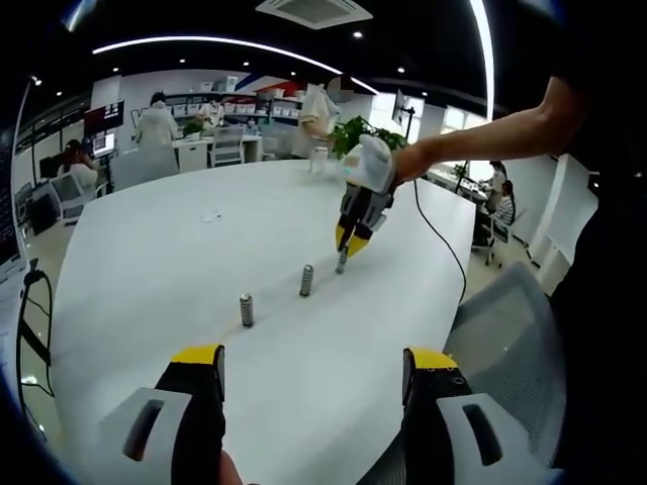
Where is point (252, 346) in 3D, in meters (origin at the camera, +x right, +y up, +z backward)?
(-0.086, -0.122, -0.250)

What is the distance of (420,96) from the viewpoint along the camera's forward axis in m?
4.230

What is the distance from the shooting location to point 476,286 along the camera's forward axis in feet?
5.988

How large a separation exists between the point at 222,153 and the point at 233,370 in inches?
121.82

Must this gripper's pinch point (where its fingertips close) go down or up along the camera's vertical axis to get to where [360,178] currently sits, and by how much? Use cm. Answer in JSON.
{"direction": "up", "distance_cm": 15.9}

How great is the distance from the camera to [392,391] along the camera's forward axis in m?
0.217

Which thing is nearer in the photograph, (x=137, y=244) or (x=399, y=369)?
(x=399, y=369)

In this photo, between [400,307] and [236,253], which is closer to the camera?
[400,307]

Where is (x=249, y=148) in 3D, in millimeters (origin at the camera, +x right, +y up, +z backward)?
(-1063, 1610, -2887)

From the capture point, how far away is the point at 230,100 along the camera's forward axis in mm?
4141

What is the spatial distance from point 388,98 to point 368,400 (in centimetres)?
670.4

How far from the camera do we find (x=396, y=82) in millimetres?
4045

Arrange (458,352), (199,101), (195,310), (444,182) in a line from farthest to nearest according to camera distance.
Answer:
1. (199,101)
2. (444,182)
3. (458,352)
4. (195,310)

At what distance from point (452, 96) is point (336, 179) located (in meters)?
5.542

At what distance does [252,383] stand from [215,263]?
243mm

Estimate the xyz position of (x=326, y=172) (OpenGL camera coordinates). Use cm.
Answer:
(4.3, 45.6, -115.3)

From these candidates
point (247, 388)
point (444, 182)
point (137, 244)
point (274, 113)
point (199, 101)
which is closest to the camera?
point (247, 388)

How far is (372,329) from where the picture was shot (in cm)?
30.2

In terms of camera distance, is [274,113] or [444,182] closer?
[444,182]

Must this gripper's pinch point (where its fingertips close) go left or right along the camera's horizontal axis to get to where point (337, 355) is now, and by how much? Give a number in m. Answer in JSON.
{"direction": "right", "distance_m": 0.021}

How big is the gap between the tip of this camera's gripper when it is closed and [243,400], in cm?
15.5

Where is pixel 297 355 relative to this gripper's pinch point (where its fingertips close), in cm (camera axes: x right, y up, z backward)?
(-3.0, -7.3, -13.7)

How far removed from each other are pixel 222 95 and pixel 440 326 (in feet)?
19.949

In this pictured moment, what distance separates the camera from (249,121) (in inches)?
172.69

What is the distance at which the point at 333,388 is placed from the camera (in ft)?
0.716

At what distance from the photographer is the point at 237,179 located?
2.745 feet

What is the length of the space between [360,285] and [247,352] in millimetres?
233
